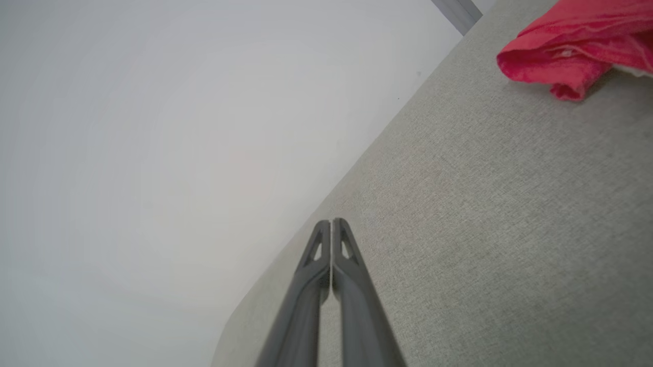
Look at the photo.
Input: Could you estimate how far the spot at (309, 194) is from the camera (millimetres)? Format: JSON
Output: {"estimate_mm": 540}
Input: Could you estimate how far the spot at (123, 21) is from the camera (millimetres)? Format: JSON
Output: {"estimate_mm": 366}
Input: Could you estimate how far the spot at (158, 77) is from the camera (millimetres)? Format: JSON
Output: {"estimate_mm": 402}
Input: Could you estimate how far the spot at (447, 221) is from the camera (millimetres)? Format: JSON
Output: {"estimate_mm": 210}
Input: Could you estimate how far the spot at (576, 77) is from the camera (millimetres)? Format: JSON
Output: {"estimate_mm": 148}
